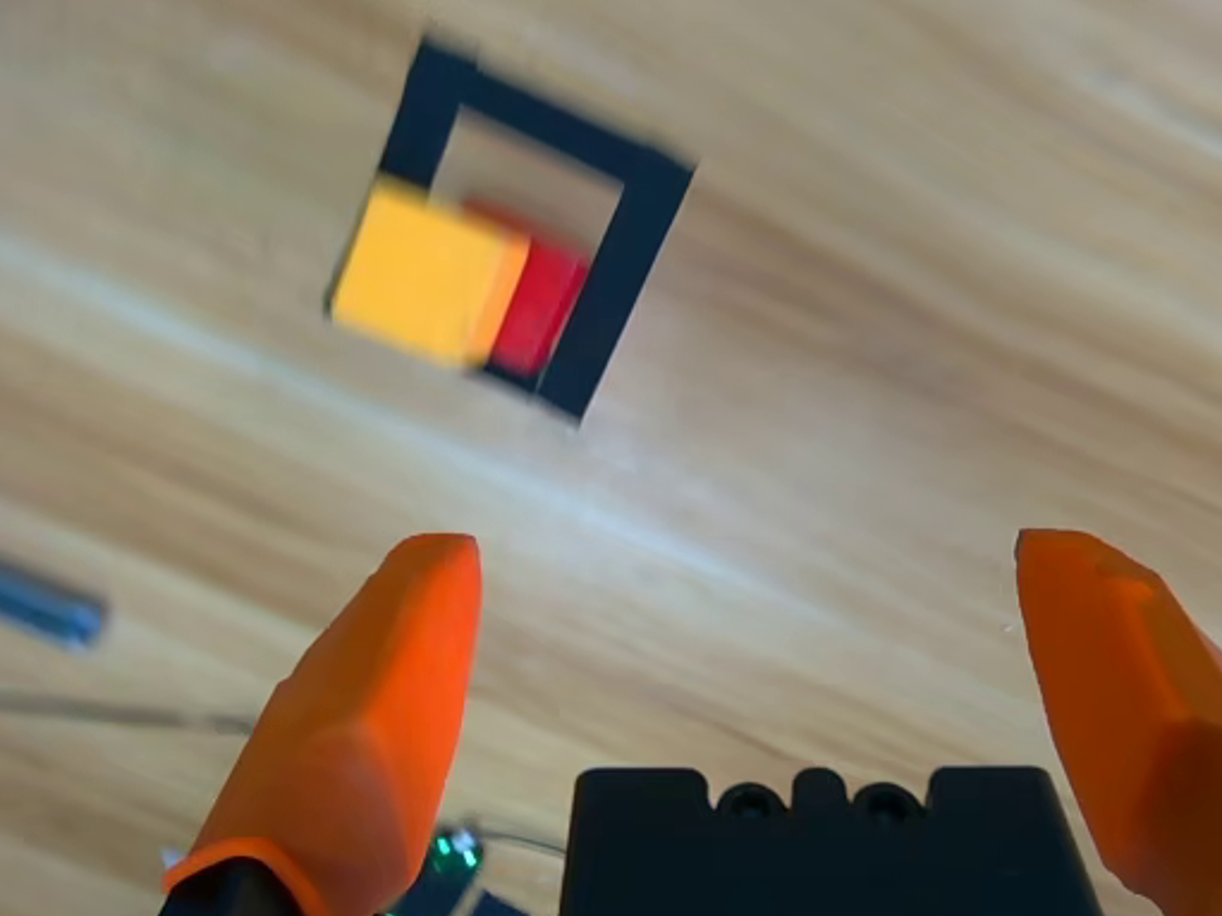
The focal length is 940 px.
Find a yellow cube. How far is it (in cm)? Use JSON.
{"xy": [434, 271], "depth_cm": 25.7}
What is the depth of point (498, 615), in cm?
36.8
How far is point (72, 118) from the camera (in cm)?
32.0
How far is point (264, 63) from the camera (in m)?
0.317
